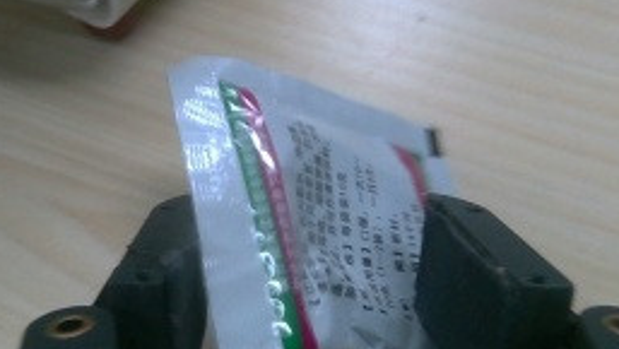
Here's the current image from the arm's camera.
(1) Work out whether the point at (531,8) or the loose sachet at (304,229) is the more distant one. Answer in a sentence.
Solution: Comparing how far the point at (531,8) and the loose sachet at (304,229) are from the camera, the farther is the point at (531,8).
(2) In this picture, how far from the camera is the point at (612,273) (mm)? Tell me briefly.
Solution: The point at (612,273) sits 138 millimetres from the camera.
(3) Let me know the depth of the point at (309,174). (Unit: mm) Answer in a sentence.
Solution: Seen from the camera, the point at (309,174) lies at a depth of 94 millimetres.
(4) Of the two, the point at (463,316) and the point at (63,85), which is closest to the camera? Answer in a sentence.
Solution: Of the point at (463,316) and the point at (63,85), the one in front from the camera's view is the point at (463,316).
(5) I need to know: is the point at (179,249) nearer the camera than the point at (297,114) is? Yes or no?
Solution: yes
